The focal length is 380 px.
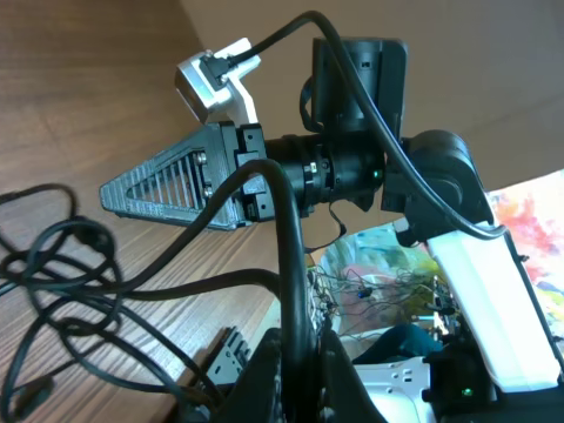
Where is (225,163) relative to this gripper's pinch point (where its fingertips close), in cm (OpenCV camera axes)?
(-3.9, -6.3, 14.0)

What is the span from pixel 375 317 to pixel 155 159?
260.3 centimetres

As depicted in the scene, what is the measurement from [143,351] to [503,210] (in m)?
2.68

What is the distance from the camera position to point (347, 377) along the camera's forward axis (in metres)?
0.07

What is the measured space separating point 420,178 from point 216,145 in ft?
0.43

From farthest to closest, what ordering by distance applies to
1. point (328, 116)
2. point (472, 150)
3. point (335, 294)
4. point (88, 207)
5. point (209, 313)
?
point (335, 294), point (472, 150), point (209, 313), point (88, 207), point (328, 116)

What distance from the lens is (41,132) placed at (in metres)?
0.51

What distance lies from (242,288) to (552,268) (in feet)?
9.00

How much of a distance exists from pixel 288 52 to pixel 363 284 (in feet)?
6.68

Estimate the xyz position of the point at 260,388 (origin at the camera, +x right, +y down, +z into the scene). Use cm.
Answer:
(-0.4, 3.0, 6.4)

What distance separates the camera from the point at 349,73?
0.23 m

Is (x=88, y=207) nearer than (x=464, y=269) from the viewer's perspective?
No

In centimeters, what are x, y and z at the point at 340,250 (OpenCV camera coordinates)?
(40.3, 27.0, 260.7)

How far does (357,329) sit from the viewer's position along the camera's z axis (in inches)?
103.42

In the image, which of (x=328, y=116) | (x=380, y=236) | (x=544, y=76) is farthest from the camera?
(x=380, y=236)

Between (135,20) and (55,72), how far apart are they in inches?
9.36

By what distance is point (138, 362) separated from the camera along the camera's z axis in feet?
1.71

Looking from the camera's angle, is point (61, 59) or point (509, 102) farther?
point (509, 102)

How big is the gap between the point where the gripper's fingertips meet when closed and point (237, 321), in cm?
64.6

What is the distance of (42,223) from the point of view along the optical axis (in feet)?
1.55

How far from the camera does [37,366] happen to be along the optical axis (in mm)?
423

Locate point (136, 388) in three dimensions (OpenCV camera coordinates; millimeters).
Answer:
(-189, 232, 506)

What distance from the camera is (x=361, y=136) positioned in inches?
11.09

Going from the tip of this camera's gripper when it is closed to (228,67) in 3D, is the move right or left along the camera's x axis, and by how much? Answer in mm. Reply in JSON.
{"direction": "left", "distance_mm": 42}

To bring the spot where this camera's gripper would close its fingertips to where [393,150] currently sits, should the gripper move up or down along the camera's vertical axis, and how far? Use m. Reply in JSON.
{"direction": "up", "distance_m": 0.072}

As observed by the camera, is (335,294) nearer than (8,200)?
No

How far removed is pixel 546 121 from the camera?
74.1 centimetres
